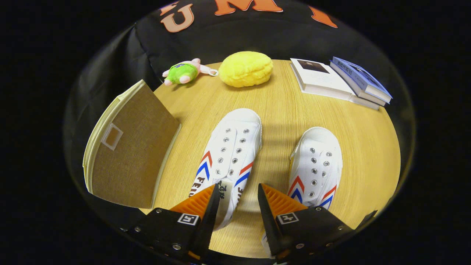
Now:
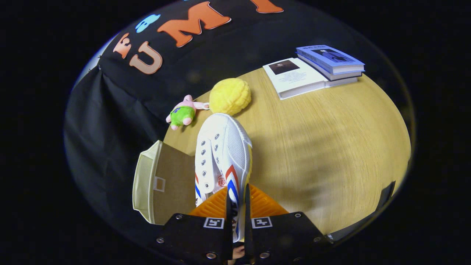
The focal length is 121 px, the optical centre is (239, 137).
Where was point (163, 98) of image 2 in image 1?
[170, 57]
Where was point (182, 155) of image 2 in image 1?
[162, 109]
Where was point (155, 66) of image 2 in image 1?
[181, 26]
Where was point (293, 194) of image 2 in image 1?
hidden
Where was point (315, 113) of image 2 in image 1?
[336, 118]
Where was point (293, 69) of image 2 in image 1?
[323, 72]
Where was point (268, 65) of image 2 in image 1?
[297, 60]
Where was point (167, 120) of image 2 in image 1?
[164, 74]
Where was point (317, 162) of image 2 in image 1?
hidden
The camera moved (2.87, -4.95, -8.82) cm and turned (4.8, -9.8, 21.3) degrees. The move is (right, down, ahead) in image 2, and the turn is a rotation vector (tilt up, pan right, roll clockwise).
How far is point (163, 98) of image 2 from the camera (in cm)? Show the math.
Same point in image 1: (170, 57)
Lens distortion: too large to triangulate
Depth by eye: about 87.5 cm
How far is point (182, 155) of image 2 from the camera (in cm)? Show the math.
Same point in image 1: (162, 109)
Lens distortion: too large to triangulate
Depth by eye: about 33.0 cm
